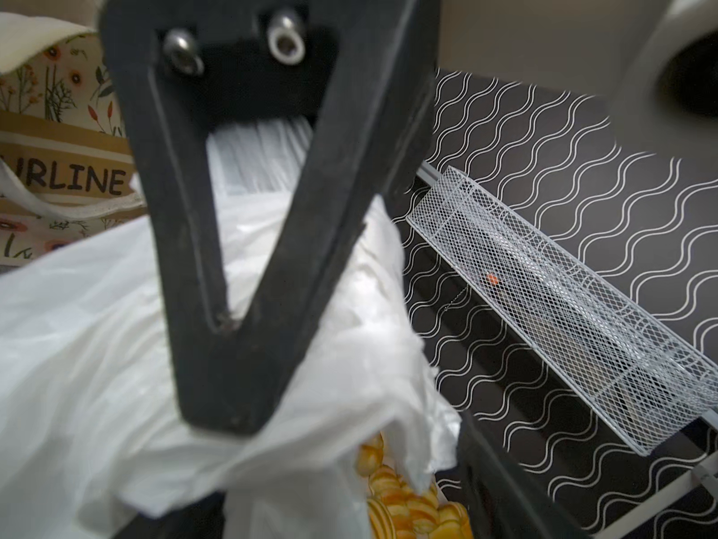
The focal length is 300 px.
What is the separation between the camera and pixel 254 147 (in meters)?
0.068

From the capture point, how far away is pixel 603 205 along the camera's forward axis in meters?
0.488

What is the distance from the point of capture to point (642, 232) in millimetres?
459

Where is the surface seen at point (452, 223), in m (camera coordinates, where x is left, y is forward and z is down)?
(-0.140, 0.458, -0.066)

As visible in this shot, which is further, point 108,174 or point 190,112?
point 108,174

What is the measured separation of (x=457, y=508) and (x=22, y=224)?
0.668 meters

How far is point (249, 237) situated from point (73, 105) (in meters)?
0.373

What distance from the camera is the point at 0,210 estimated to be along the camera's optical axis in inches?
11.31

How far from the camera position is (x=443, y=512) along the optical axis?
1.540 ft

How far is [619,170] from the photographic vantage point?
485mm

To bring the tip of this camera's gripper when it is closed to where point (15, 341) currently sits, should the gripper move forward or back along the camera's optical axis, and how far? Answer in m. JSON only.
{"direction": "back", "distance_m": 0.035}

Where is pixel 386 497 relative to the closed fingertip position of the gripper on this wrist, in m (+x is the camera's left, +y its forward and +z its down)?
(-0.041, 0.333, 0.249)

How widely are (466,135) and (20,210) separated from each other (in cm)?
68.4

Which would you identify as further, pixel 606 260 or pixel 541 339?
pixel 606 260

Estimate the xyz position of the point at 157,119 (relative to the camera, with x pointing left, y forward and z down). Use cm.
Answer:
(3.8, 5.5, -2.6)

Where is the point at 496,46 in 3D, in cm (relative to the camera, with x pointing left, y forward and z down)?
(-3.5, 7.7, -5.4)

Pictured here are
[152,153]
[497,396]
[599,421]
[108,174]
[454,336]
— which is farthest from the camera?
[454,336]

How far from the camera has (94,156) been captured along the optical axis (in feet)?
1.053

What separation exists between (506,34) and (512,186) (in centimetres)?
55.5

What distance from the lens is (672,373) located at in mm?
377

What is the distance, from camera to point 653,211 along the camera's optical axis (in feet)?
1.498

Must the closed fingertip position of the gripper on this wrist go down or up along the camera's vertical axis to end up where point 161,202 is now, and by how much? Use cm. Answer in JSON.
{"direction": "up", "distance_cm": 6.0}

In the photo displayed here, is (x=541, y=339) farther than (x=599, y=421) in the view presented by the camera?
No

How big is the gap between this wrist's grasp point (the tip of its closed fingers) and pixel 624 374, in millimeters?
377

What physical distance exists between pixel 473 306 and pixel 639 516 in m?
0.306

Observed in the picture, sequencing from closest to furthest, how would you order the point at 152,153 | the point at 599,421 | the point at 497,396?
the point at 152,153
the point at 599,421
the point at 497,396
